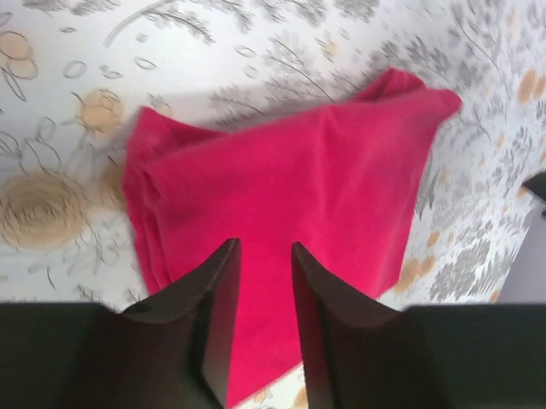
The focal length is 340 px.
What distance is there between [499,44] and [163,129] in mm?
343

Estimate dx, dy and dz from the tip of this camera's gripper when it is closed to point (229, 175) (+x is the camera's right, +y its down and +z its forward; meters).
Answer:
(-0.017, -0.034, 0.021)

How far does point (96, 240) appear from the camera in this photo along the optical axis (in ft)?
0.58

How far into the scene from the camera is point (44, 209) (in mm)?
157

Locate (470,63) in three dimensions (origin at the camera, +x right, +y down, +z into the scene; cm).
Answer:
(19.1, -13.5, 30.9)

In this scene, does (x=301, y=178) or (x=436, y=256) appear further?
(x=436, y=256)

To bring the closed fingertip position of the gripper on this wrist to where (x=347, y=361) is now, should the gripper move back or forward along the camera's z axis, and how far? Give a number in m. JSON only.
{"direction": "back", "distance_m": 0.098}

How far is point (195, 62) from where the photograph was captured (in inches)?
6.75

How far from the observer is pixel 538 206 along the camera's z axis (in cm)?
57.5

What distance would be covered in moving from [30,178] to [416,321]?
0.559 feet

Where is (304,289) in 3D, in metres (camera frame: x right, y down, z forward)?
(0.010, 0.022, 0.089)

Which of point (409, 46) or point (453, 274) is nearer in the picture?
point (409, 46)

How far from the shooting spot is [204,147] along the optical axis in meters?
0.16

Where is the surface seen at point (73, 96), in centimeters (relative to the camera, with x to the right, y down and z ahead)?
(-8.6, -5.0, 14.8)

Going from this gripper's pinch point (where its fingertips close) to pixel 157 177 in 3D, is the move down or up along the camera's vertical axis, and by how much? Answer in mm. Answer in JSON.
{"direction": "up", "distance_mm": 32}

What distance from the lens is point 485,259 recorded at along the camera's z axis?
521 mm

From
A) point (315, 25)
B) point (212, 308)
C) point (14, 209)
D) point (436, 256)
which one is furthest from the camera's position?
point (436, 256)

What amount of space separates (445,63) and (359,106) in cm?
14.4

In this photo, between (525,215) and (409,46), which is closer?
(409,46)

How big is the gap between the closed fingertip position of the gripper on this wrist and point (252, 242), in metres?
0.05

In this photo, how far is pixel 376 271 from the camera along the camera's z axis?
0.896 feet

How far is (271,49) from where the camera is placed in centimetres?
19.3

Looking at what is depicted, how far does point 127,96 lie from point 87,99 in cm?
1.8

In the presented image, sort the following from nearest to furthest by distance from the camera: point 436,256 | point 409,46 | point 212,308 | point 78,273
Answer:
point 212,308 → point 78,273 → point 409,46 → point 436,256

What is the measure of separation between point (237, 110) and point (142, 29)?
0.208 ft

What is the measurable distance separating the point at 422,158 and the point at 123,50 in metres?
0.23

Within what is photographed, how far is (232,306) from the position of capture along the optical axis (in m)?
0.12
